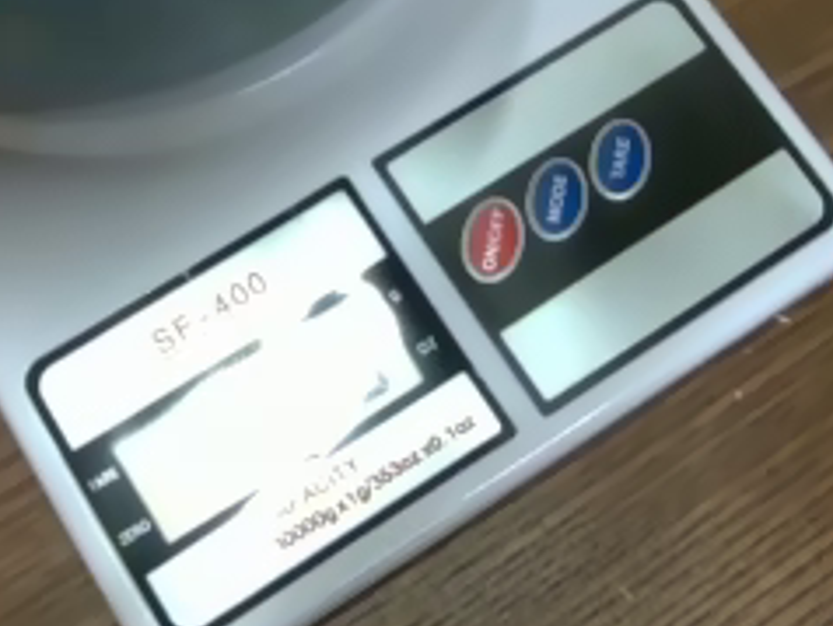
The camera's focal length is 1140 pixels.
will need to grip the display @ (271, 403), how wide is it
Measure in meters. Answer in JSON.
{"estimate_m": 0.067}
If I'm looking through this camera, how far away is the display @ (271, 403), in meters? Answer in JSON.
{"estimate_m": 0.198}
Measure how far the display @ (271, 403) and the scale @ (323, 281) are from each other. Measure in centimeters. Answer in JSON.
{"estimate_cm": 2.4}
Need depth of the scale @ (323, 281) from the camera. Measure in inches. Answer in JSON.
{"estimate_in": 8.0}
